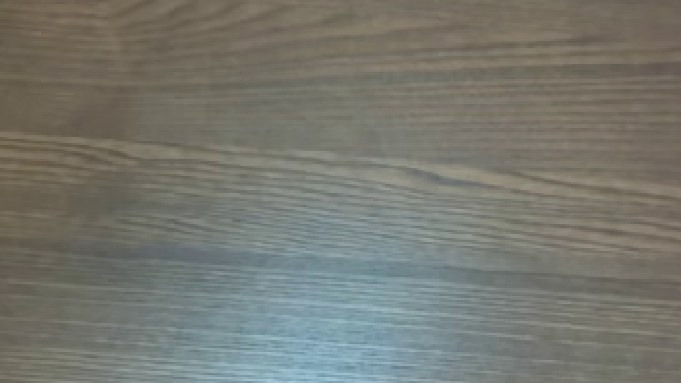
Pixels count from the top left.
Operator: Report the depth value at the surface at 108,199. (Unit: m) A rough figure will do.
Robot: 0.39 metres.
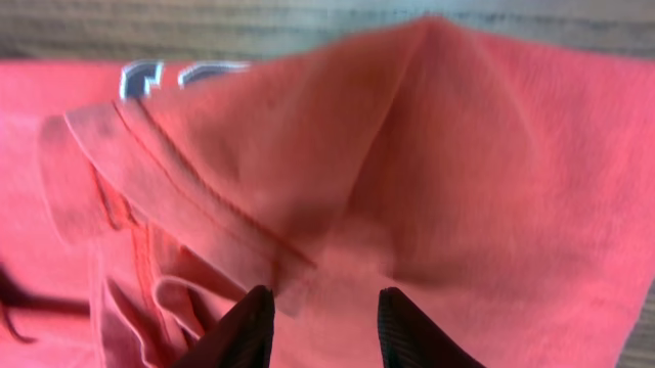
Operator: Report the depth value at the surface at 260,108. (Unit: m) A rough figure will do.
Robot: 0.11 metres.
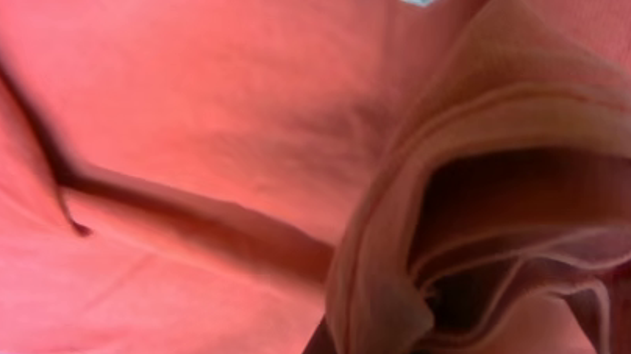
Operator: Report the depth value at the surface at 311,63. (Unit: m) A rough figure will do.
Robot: 0.15 metres.
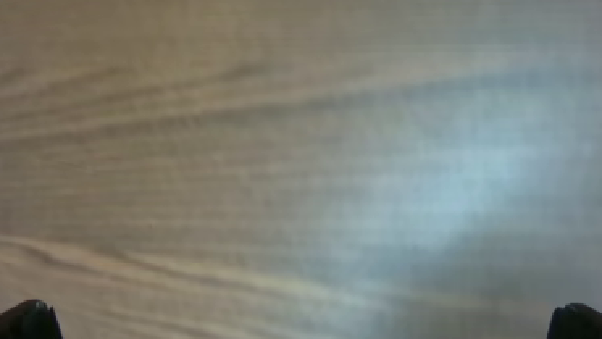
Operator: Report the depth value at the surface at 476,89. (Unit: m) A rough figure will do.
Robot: 0.28 metres.
